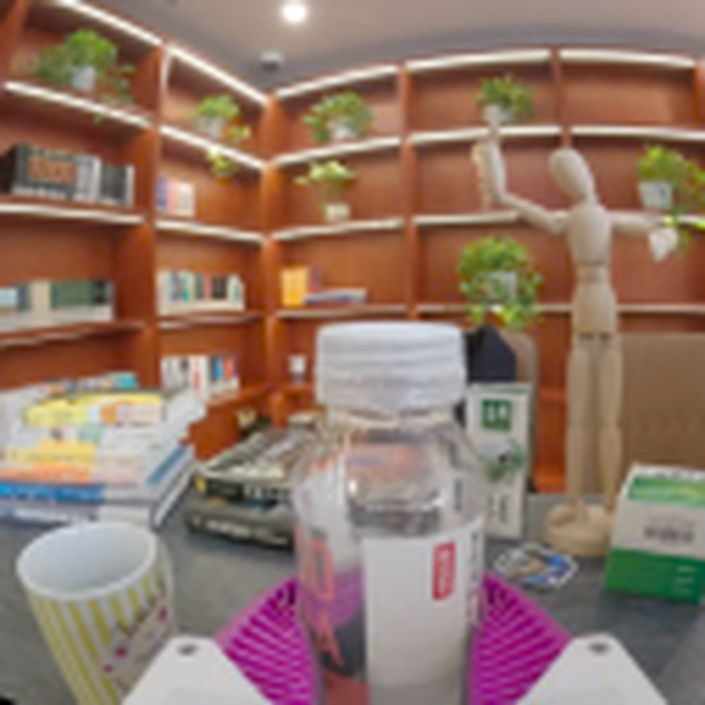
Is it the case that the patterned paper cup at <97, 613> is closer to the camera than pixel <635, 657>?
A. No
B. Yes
B
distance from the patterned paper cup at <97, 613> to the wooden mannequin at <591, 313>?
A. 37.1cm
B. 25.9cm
A
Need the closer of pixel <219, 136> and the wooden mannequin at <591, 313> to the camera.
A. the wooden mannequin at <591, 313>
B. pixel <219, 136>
A
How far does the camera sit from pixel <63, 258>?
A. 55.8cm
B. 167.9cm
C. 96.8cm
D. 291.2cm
B
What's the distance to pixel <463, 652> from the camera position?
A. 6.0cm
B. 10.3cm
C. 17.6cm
B
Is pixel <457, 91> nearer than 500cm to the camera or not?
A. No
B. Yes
B
